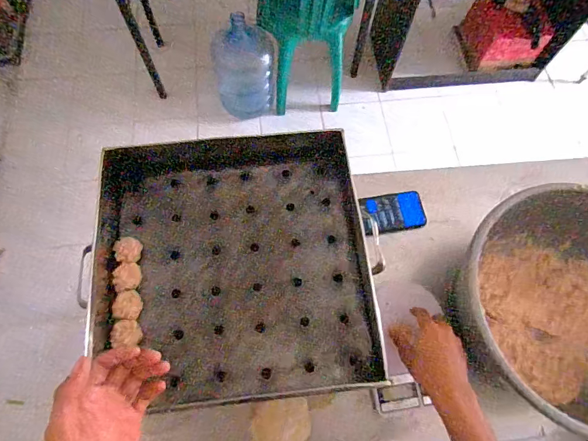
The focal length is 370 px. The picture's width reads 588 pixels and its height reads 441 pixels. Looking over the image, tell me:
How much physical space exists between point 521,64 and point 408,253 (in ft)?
5.665

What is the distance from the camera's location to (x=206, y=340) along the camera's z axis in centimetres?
57.7

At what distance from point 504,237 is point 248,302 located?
20.43 inches

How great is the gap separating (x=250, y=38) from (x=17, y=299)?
150.8cm

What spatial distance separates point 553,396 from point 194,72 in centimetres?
177.9

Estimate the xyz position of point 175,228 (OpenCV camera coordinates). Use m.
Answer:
(-0.199, 0.013, 0.625)

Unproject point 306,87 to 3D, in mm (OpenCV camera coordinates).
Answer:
(62, -649, 1825)

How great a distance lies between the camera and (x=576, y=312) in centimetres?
66.7

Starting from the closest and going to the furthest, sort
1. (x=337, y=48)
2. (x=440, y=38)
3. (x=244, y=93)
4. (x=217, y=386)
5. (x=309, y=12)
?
(x=217, y=386), (x=309, y=12), (x=337, y=48), (x=244, y=93), (x=440, y=38)

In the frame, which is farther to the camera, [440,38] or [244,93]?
[440,38]

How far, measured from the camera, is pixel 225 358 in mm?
572

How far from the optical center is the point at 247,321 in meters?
0.593

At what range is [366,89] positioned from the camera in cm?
196.0

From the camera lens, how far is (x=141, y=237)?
60.1 cm

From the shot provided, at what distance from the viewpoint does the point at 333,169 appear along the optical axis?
64.7 centimetres

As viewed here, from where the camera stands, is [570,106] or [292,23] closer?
[292,23]

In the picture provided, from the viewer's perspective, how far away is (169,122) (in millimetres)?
1964

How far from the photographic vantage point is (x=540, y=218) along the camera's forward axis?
2.434ft

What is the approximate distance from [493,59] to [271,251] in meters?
1.909

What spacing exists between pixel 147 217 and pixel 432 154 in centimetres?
150.5

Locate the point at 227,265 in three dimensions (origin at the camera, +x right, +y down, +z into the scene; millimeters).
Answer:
(-112, 76, 624)

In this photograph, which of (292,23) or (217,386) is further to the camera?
(292,23)

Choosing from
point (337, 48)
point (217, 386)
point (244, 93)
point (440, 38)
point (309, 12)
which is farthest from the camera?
point (440, 38)
